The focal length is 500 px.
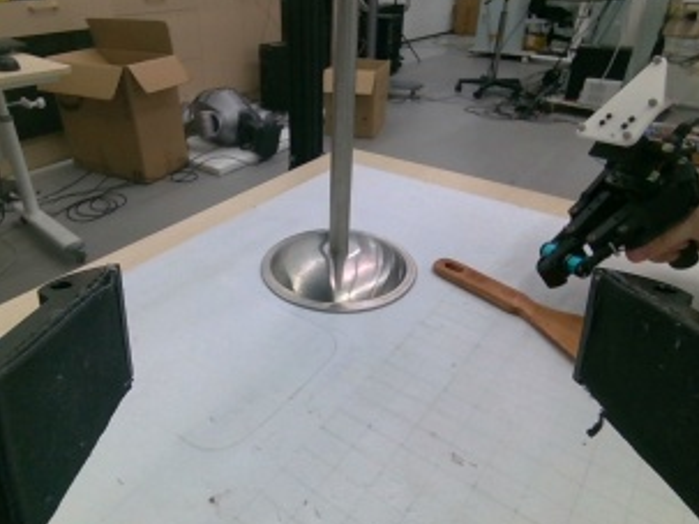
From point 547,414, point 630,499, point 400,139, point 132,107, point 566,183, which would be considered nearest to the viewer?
point 630,499

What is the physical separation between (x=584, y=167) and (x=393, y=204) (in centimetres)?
237.9

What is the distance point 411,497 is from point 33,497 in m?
0.26

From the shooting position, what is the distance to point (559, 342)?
402 millimetres

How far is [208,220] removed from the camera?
575mm

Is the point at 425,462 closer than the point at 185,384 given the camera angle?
Yes

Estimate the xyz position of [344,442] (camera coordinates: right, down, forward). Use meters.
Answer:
(-0.004, 0.114, 0.317)

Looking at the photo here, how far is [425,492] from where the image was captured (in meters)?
0.29

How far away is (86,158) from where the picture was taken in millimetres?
2353

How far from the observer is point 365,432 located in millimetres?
324

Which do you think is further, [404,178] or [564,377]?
[404,178]

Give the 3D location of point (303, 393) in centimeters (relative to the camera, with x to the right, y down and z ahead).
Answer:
(-3.3, 9.2, 34.9)

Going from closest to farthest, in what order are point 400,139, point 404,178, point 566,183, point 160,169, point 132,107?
point 404,178, point 132,107, point 160,169, point 566,183, point 400,139

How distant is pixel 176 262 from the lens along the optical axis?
0.49 meters

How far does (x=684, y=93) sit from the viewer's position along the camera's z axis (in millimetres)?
3792

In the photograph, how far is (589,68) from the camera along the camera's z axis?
340.4 cm

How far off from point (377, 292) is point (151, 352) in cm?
19.9

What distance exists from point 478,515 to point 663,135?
0.976 feet

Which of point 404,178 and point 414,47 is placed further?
point 414,47

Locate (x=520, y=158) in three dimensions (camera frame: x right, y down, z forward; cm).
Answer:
(90.9, -55.9, 278.8)

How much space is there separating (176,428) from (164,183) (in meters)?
2.16

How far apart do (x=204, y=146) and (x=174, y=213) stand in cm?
73.4

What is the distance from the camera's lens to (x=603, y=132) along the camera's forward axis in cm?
39.7
